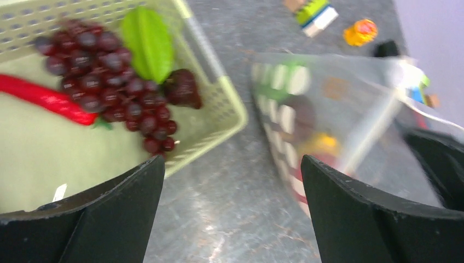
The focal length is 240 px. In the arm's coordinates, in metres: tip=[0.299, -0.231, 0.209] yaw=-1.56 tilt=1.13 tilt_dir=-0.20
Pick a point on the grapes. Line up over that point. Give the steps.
Grapes: at (104, 82)
Going straight down, the gripper lands at: (176, 172)
Error right in the picture ≈ -0.092 m
Error up in the picture ≈ 0.094 m
Picture right, in the arm's axes = (cos(yaw), sin(yaw)) = (cos(-1.56), sin(-1.56)) = (0.011, -1.000)
Picture up, in the arm's axes = (-sin(yaw), cos(yaw)) = (1.000, 0.011)
Move = error right · picture right + error up · picture up = -0.092 · (0.011, -1.000) + 0.094 · (1.000, 0.011) = (0.093, 0.093) m
New position = tip + move = (0.299, -0.231) + (0.093, 0.093) = (0.392, -0.138) m
Length of the move = √(0.093² + 0.093²) = 0.132 m
Lined up before moving (within 0.02 m)? 0.132 ≥ 0.02, so no
